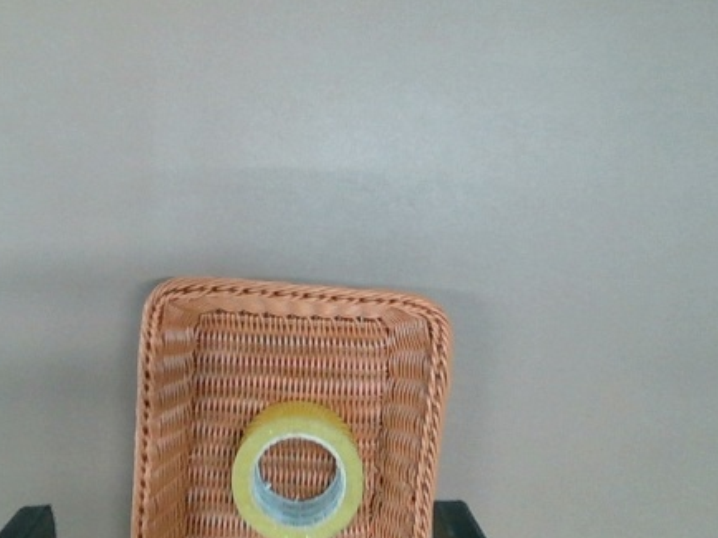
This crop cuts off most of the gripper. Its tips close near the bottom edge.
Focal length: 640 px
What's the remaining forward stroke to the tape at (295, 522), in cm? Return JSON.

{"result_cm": 36.2}

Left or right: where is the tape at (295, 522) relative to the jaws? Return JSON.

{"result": "right"}

